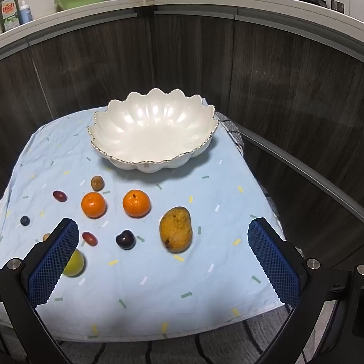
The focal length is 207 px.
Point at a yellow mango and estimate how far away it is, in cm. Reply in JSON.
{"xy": [175, 229], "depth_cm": 28.5}
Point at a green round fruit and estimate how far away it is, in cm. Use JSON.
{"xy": [74, 263], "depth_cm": 25.4}
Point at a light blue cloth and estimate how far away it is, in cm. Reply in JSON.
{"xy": [167, 290], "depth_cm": 24.4}
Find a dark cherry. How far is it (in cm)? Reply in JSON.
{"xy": [125, 239], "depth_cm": 29.2}
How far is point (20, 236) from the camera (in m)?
0.307
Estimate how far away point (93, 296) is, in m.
0.238
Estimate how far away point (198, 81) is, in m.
0.638
